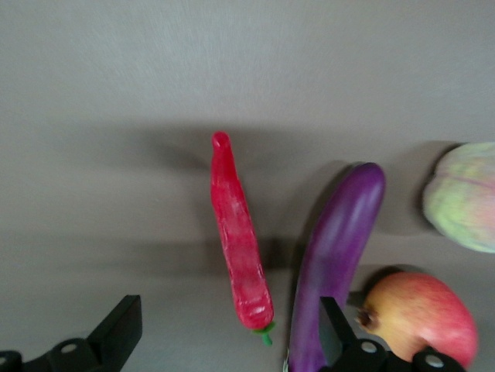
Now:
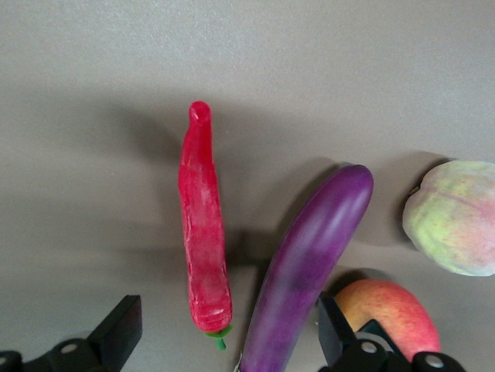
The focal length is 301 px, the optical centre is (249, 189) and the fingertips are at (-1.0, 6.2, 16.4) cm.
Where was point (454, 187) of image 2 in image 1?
[465, 171]
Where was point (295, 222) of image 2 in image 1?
[318, 222]
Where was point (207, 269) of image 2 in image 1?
[246, 272]
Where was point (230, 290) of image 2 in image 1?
[269, 290]
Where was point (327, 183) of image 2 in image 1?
[342, 183]
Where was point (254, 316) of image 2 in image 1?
[294, 312]
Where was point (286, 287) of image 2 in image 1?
[318, 282]
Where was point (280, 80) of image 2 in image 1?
[286, 100]
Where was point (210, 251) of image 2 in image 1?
[247, 256]
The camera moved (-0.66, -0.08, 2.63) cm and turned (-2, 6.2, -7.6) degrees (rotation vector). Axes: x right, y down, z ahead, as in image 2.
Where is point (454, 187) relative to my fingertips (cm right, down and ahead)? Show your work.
Match in image 1: (465, 171)
Lens distortion: small
Without the rotation = (465, 171) rotated by (2, -6.2, 7.6) degrees = (420, 187)
Shift in x = 420 - 454 = -34 px
Pixels from centre = 420 - 249 = 171 px
Depth = (focal length * move right - pixels from centre * move ahead) / shift = (301 * (-0.66) - 171 * 2.63) / (-34) = (-198.66 - 449.73) / (-34) = -648.39 / (-34) = 19.1 cm
Right of the camera = (x - centre x) * depth / focal length = (454 - 249) * 19.1 / 301 = 13.0 cm
Down from the camera = (y - centre y) * depth / focal length = (187 - 189) * 19.1 / 301 = -0.1 cm
Offset = (right, down, depth) - fingertips = (13.0, -0.1, 19.1) - (-1.0, 6.2, 16.4) = (14.0, -6.3, 2.7) cm
Between the fingers? no
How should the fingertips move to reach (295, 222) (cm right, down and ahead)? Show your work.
Match in image 1: (318, 222)
Lens distortion: small
Without the rotation = (318, 222) rotated by (2, -6.2, 7.6) degrees = (280, 217)
Shift in x = 280 - 295 = -15 px
Pixels from centre = 280 - 249 = 31 px
Depth = (focal length * move right - pixels from centre * move ahead) / shift = (301 * (-0.66) - 31 * 2.63) / (-15) = (-198.66 - 81.53) / (-15) = -280.19 / (-15) = 18.7 cm
Right of the camera = (x - centre x) * depth / focal length = (295 - 249) * 18.7 / 301 = 2.9 cm
Down from the camera = (y - centre y) * depth / focal length = (222 - 189) * 18.7 / 301 = 2.1 cm
Offset = (right, down, depth) - fingertips = (2.9, 2.1, 18.7) - (-1.0, 6.2, 16.4) = (3.9, -4.1, 2.3) cm
Between the fingers? no
